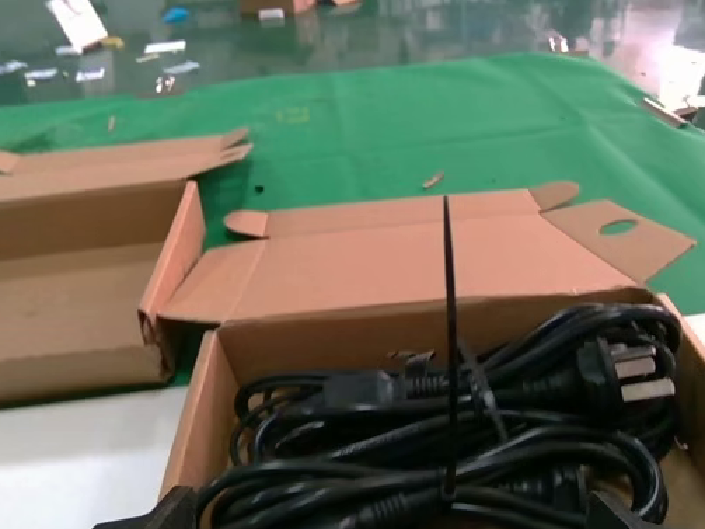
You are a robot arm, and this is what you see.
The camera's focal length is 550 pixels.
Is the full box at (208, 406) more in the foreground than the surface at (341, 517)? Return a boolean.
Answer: false
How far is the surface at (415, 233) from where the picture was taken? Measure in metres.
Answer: 0.443 metres
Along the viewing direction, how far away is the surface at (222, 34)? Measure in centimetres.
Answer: 383.9 centimetres
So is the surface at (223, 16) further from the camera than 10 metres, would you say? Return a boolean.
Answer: false
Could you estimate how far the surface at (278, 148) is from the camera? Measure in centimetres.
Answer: 62.2 centimetres
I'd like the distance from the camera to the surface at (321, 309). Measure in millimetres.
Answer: 309 millimetres
